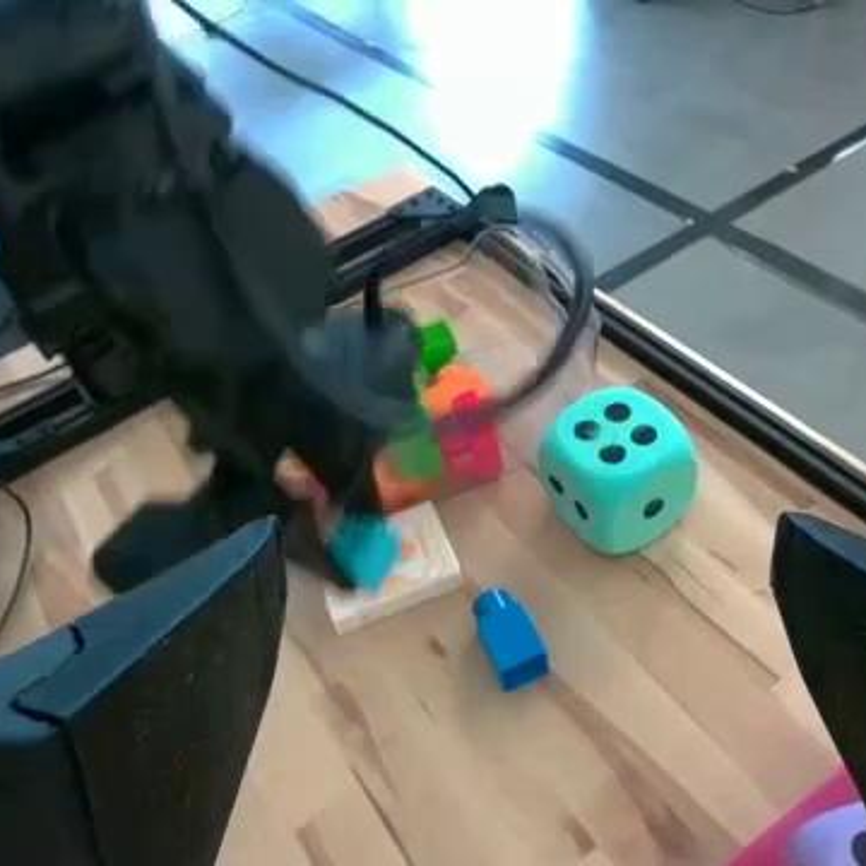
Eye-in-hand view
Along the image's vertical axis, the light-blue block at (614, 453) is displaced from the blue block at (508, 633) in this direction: up.
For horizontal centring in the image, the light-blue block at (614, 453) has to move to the left.
